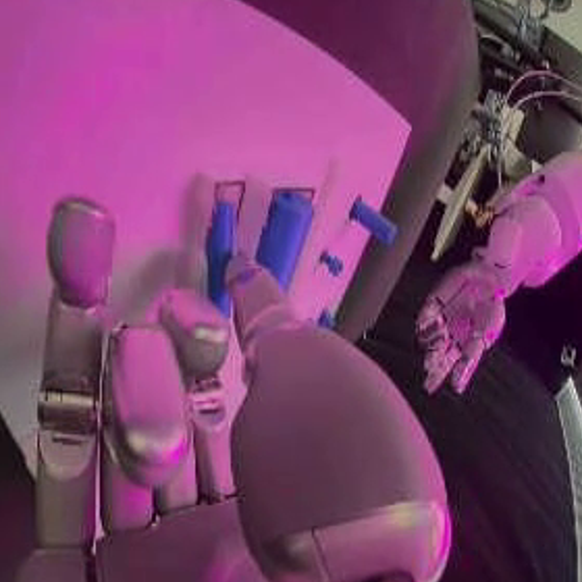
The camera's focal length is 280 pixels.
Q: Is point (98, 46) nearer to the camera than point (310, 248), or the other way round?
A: point (98, 46)
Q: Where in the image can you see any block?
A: (285, 231)
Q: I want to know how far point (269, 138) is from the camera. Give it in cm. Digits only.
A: 15.6
